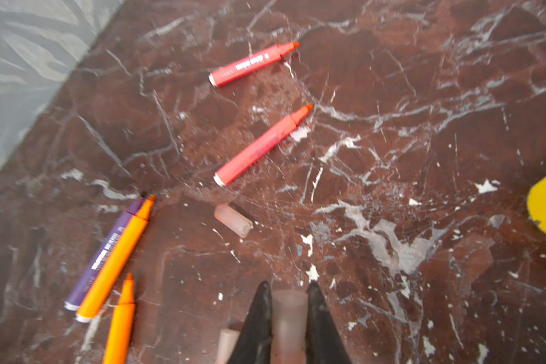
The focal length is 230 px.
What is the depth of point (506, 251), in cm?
15.4
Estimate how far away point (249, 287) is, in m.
0.196
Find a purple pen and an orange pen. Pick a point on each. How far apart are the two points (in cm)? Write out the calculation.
Purple pen: at (78, 293), depth ≈ 23.2 cm
Orange pen: at (274, 135), depth ≈ 23.9 cm
Gap across the image ≈ 24.5 cm
Depth gap = 23.9 − 23.2 = 0.7 cm
Straight-line distance = √(gap across the image² + depth gap²) = √(24.5² + 0.7²) = 24.5 cm
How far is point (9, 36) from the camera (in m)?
0.452
